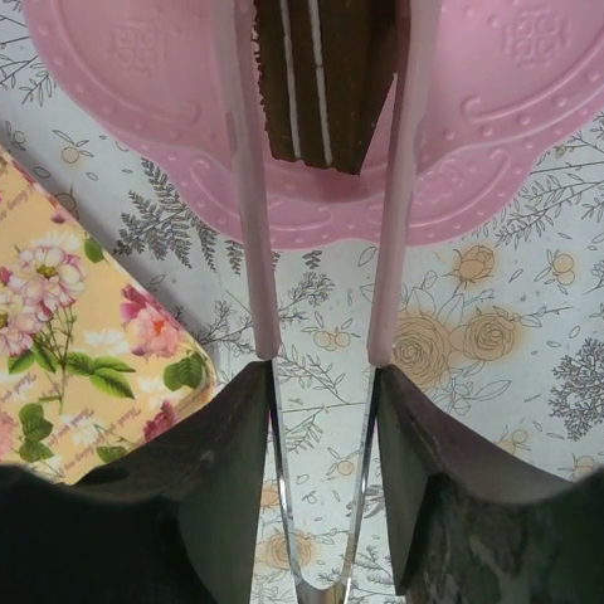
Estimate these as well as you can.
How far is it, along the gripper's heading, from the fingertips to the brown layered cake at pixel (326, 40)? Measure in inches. 1.2
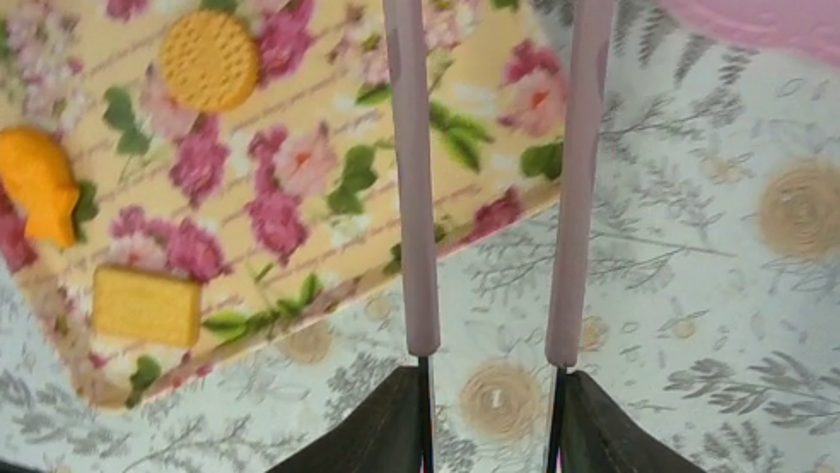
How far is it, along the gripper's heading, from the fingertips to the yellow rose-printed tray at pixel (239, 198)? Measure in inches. 7.6
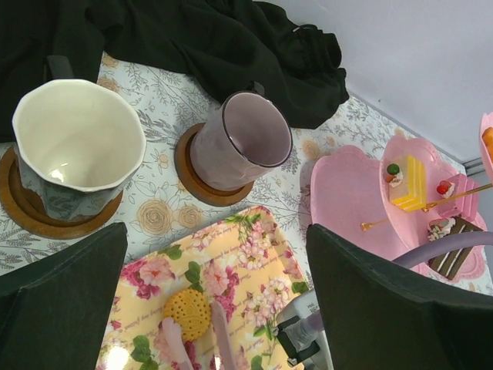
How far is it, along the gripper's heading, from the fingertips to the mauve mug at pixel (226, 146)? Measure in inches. 6.2
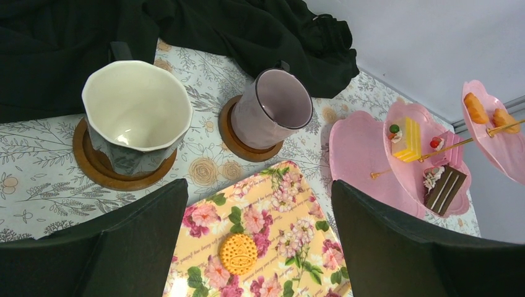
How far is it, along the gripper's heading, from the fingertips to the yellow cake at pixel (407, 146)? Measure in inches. 7.0
